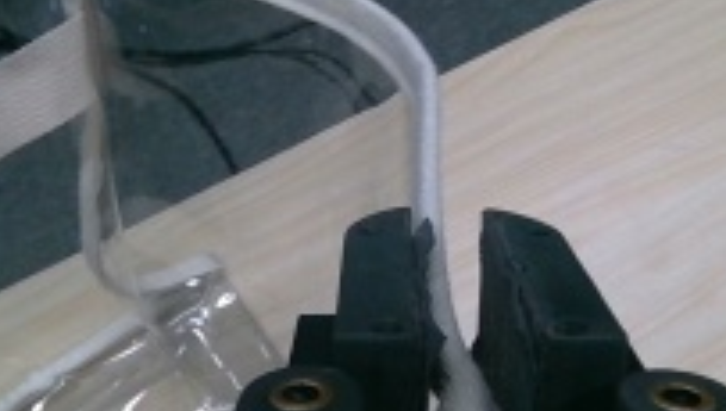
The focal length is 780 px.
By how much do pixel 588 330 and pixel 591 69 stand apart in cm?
32.0

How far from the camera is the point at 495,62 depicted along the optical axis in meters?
0.390

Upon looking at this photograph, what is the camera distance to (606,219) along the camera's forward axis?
1.073ft

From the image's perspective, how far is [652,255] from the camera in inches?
12.34

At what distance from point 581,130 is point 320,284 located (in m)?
0.139

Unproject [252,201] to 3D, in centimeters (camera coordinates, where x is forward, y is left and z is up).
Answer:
(36.8, 5.2, 0.1)

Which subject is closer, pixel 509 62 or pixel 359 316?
pixel 359 316

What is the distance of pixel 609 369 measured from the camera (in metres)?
0.078

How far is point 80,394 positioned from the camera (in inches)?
12.77

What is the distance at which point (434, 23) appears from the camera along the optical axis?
1.332m

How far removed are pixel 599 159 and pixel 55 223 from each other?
105.6 centimetres

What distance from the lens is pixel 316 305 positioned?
32.8 centimetres

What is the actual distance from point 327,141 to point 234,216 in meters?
0.058

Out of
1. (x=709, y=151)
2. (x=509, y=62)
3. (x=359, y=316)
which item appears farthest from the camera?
(x=509, y=62)

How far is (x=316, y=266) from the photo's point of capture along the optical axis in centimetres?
34.0

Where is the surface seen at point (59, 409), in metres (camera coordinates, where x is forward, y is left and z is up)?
(0.322, 0.126, -0.085)

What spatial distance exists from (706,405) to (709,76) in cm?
32.9

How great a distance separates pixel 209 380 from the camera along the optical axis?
0.318 meters

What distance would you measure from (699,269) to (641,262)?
0.073 feet

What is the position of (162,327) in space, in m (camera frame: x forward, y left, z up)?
(0.337, 0.086, -0.053)

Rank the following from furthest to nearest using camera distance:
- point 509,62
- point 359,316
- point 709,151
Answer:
point 509,62, point 709,151, point 359,316
